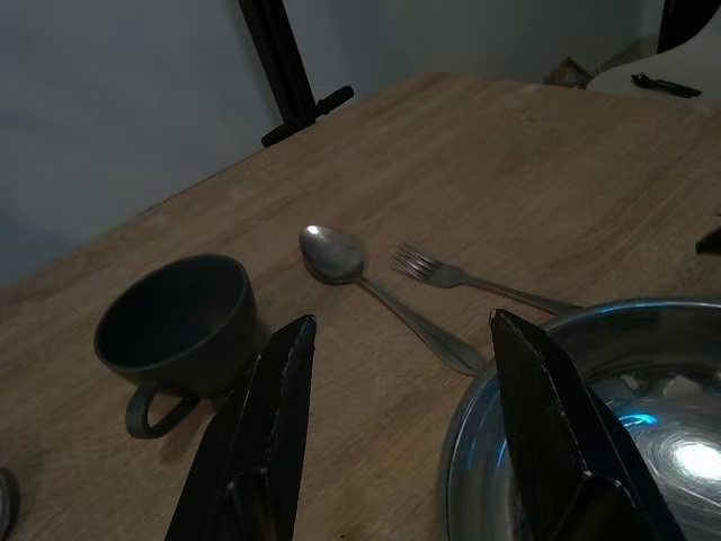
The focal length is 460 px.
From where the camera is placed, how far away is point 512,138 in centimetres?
45.6

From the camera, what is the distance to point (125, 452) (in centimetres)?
27.0

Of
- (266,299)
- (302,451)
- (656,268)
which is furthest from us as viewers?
(266,299)

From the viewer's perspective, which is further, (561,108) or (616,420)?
(561,108)

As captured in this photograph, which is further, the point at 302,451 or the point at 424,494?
the point at 424,494

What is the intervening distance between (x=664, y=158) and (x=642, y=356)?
0.248 metres

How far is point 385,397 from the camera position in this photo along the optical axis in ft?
0.843

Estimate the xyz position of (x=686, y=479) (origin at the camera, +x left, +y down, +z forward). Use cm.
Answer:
(-12.7, 8.3, 17.5)

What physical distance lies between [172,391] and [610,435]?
9.34 inches

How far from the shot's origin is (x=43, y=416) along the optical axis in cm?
30.9

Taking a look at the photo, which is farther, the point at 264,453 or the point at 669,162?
the point at 669,162

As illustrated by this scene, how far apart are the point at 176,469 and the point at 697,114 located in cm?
49.8

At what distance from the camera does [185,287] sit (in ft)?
0.983

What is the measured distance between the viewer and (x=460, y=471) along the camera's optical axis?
167 millimetres

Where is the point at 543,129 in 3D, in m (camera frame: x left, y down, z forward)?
(-0.183, -0.138, 0.454)

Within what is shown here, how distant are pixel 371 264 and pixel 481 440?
19.3 cm

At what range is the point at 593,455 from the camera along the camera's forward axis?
0.065m

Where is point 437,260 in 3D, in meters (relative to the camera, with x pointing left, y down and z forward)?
(-0.056, -0.005, 0.335)

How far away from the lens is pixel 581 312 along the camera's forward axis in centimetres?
18.8

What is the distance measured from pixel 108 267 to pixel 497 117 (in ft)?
1.426

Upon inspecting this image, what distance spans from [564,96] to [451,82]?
165mm

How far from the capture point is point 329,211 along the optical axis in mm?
429

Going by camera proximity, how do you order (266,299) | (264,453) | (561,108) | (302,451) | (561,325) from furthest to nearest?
(561,108)
(266,299)
(561,325)
(302,451)
(264,453)
